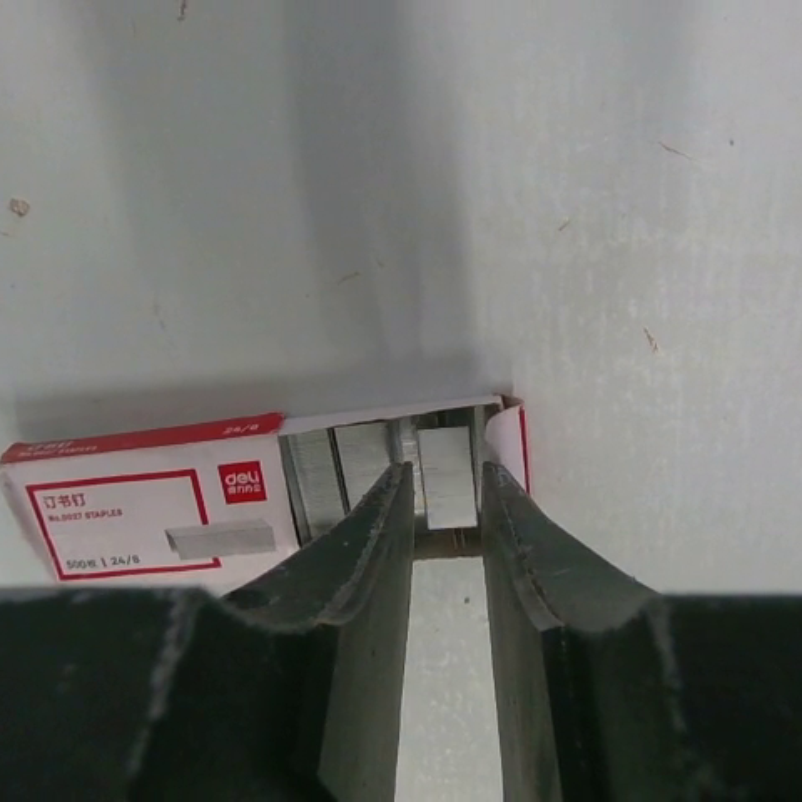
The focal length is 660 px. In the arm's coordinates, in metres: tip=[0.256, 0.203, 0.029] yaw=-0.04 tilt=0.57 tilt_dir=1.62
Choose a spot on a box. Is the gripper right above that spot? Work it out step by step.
Box: at (204, 505)
Going straight down, the gripper lands at: (449, 460)
Error right in the image ≈ -0.060 m
Error up in the image ≈ -0.009 m
Image right, in the arm's axes = (cos(yaw), sin(yaw)) = (cos(-0.04), sin(-0.04)) = (0.999, -0.040)
Image up, in the arm's axes = (-sin(yaw), cos(yaw)) = (0.040, 0.999)
Move = error right · image right + error up · image up = -0.060 · (0.999, -0.040) + (-0.009) · (0.040, 0.999) = (-0.060, -0.007) m
New position = tip + move = (0.256, 0.203) + (-0.060, -0.007) = (0.196, 0.196) m
Distance to move = √((-0.060)² + (-0.007)²) = 0.060 m
Lined up (within 0.02 m)? 0.060 ≥ 0.02, so no
